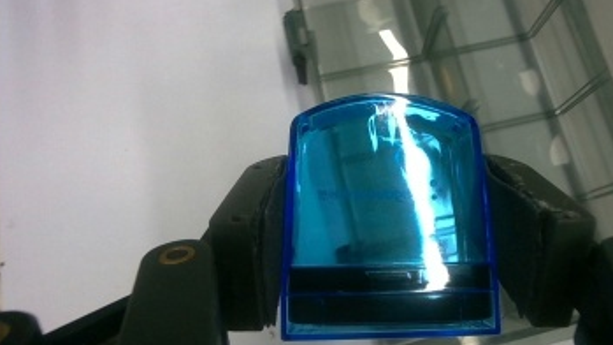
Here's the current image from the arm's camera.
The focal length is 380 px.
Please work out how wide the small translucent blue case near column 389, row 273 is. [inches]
My estimate is 1.8 in.
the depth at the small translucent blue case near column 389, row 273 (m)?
Roughly 0.078 m.
